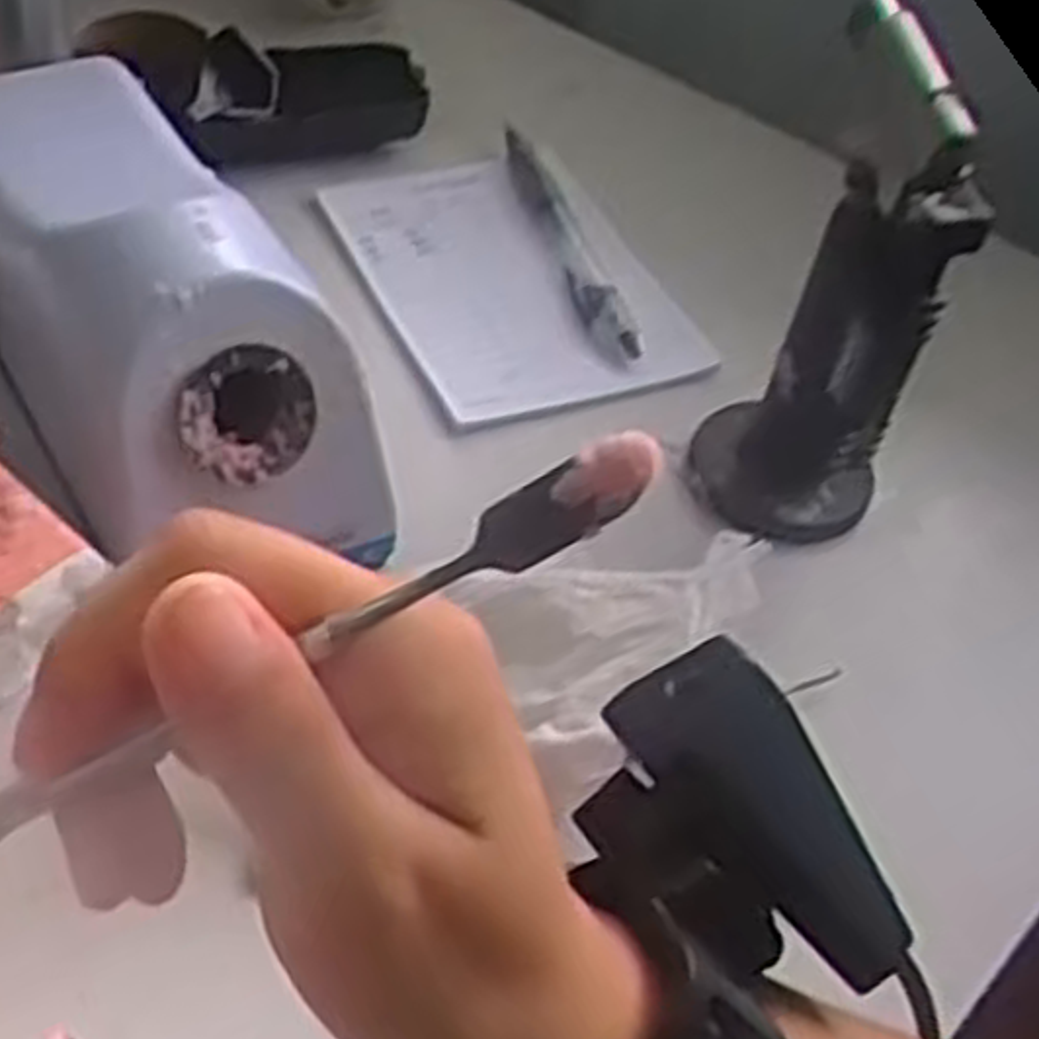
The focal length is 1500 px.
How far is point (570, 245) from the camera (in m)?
0.573
